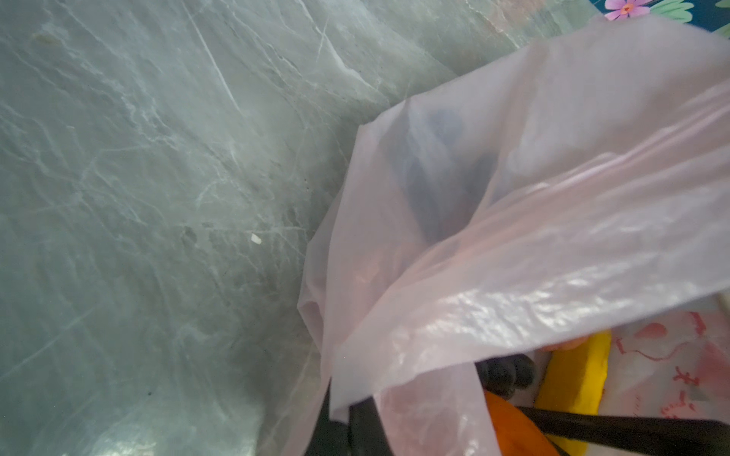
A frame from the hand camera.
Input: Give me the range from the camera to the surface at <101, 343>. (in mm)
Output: Around 107 millimeters
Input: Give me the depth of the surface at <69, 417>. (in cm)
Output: Around 10 centimeters
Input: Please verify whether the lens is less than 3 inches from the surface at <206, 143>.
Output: No
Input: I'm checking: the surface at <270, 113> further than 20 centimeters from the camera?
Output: No
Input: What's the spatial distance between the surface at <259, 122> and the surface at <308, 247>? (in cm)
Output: Around 7 centimeters
